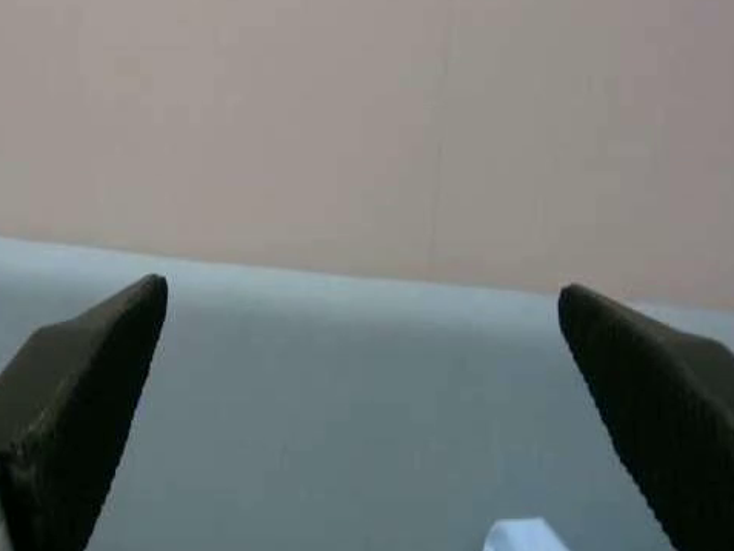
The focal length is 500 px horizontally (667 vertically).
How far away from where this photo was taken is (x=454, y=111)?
28.15 inches

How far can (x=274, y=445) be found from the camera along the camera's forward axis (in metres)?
0.704

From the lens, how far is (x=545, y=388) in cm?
68.5

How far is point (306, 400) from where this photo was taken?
69.9 centimetres

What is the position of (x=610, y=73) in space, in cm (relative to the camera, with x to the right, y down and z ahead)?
(31.7, -19.8, 69.0)

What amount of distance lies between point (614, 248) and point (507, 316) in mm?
169

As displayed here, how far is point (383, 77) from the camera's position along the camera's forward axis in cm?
72.0

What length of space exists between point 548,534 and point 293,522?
1.149 feet

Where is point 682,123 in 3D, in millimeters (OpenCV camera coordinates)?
(407, -146, 689)

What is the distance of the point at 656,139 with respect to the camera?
0.695 meters

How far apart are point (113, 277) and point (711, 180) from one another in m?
0.820

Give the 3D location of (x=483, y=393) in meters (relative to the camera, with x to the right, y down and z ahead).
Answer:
(0.157, 0.120, 0.688)

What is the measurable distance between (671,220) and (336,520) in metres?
0.553

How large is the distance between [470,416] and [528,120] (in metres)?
0.311

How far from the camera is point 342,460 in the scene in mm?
702

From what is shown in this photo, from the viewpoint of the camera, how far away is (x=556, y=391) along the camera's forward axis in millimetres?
684

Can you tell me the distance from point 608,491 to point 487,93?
0.435 metres

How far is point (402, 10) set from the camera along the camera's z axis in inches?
27.48
